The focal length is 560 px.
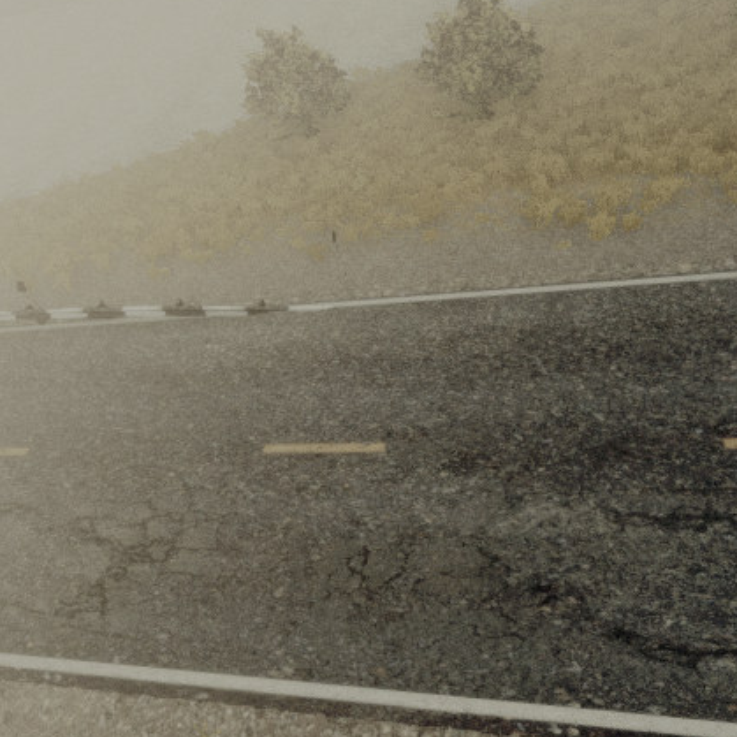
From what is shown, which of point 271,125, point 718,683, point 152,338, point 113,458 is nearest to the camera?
point 718,683

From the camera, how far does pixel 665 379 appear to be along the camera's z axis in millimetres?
9556

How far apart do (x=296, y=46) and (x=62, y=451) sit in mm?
12835

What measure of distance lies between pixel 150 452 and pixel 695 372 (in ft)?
32.1

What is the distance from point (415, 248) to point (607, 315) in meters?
4.57

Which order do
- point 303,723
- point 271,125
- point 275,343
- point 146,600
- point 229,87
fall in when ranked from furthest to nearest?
1. point 229,87
2. point 271,125
3. point 275,343
4. point 146,600
5. point 303,723

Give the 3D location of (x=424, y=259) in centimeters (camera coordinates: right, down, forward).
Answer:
(128, -254, 1288)

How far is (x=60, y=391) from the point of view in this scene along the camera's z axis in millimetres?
12251

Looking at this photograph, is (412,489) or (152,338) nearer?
(412,489)

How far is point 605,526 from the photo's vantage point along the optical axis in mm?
8336

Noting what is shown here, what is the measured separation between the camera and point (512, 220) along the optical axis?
13.1 m

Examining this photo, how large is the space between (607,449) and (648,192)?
6874 millimetres

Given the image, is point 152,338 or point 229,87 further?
point 229,87

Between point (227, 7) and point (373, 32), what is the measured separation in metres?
11.0

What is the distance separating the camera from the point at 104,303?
14.3 metres

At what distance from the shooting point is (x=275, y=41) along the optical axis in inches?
621

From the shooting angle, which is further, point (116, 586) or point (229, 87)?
point (229, 87)

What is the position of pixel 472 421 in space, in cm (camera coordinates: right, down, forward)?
(176, 87, 977)

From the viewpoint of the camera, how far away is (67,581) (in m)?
9.51

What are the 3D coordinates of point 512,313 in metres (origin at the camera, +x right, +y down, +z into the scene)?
(2.82, -1.10, 11.13)

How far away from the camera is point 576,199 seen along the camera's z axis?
1273 centimetres

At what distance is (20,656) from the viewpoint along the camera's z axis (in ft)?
29.4
